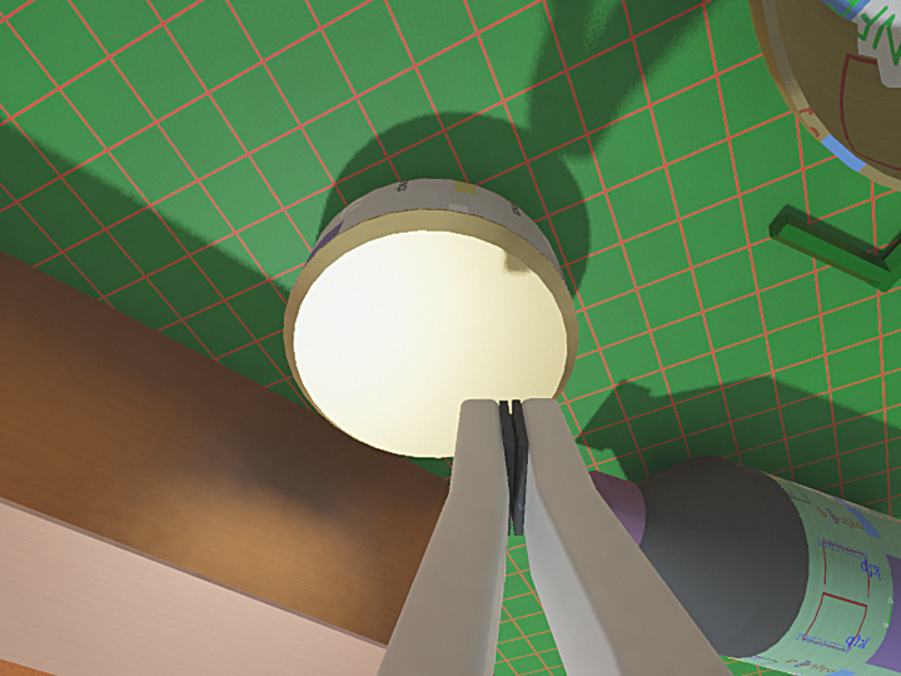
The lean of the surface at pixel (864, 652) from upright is 77 deg.
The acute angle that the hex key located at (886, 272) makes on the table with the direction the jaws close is 24 deg.
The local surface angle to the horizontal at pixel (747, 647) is 8 deg.
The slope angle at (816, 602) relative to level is 33 deg.
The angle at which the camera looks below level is 57 deg.
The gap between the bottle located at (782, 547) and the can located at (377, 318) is 0.037 m.
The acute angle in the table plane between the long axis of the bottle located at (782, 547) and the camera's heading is 67 deg.
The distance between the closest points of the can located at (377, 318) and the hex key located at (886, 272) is 0.064 m.
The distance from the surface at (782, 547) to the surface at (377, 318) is 0.146 m.
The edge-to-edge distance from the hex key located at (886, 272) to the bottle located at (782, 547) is 0.072 m.
